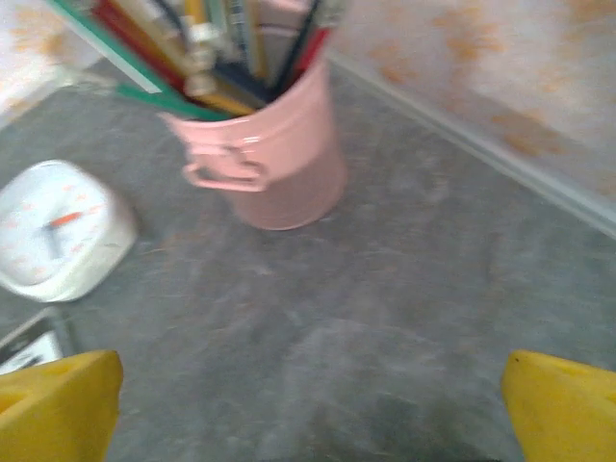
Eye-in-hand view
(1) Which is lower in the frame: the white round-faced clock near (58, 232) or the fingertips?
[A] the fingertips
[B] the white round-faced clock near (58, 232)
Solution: A
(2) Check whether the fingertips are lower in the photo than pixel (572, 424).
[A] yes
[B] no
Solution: B
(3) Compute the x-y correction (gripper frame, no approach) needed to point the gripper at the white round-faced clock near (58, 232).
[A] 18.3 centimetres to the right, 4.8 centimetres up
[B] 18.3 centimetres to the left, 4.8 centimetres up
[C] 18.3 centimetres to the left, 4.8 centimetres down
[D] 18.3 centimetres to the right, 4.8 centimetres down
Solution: C
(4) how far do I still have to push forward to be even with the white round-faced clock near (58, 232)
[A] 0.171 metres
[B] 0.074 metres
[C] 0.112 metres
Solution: A
